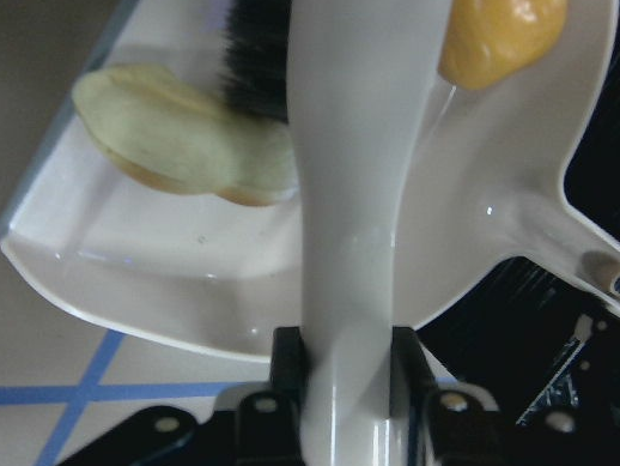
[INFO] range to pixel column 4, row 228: 7.5 inches
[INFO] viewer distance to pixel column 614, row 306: 11.9 inches
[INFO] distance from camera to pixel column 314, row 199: 5.4 inches
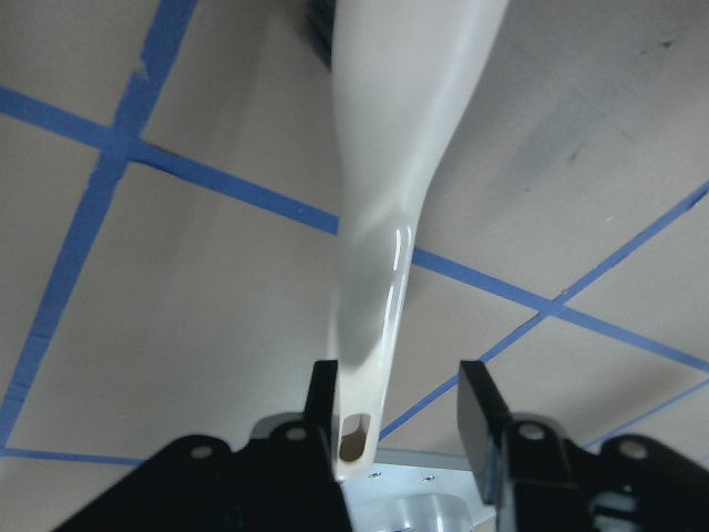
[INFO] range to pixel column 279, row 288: 9.8 inches
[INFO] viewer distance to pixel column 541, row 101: 7.8 inches
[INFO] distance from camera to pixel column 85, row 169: 7.2 inches
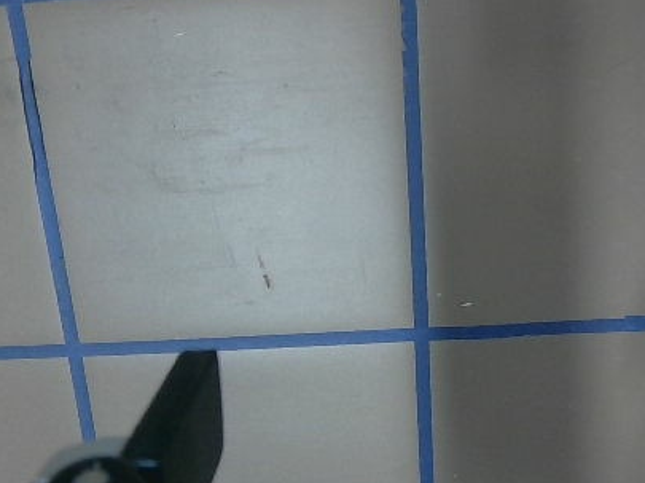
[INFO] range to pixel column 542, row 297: 19.2 inches
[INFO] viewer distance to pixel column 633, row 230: 18.4 inches
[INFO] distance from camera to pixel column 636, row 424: 20.1 inches
